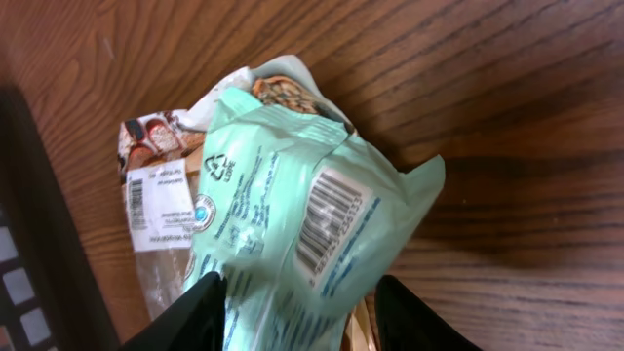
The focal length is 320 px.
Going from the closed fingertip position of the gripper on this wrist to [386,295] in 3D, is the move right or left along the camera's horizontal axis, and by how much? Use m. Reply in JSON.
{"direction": "right", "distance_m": 0.020}

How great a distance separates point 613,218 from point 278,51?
4.65 inches

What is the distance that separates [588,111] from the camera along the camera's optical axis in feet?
0.258

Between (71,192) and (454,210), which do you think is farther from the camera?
(71,192)

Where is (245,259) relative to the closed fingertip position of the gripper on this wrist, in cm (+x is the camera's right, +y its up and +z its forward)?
(-1.9, 0.9, 0.1)

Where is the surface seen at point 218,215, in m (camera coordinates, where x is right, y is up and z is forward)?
(-0.029, -0.013, 0.101)

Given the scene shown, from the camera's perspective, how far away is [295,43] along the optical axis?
0.120 m

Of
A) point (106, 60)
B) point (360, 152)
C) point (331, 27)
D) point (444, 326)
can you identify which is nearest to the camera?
point (444, 326)

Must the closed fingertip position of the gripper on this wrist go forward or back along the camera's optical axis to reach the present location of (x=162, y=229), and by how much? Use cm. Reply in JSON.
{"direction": "forward", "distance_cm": 4.4}

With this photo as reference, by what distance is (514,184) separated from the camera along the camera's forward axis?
9.2cm

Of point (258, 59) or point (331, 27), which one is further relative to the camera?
point (258, 59)

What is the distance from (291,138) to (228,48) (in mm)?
72

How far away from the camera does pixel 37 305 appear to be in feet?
0.853

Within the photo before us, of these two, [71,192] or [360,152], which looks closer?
[360,152]

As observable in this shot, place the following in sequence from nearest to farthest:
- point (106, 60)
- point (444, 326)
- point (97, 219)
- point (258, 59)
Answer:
point (444, 326)
point (258, 59)
point (106, 60)
point (97, 219)

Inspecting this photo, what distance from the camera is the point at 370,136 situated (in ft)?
0.370

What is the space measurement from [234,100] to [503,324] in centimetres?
11.5

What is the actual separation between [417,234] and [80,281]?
1.076ft

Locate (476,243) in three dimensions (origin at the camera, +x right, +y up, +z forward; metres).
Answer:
(0.054, -0.022, 0.101)

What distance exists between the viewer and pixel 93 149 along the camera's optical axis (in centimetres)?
23.9

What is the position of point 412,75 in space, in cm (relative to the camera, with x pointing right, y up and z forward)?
(3.3, 3.1, 10.0)

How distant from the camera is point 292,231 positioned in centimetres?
9.0

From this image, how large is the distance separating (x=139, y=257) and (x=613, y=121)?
0.593 ft

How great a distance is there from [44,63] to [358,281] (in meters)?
0.302

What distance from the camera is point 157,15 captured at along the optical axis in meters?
0.160

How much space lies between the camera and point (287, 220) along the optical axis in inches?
3.56

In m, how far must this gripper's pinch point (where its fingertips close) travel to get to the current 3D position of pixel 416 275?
0.045
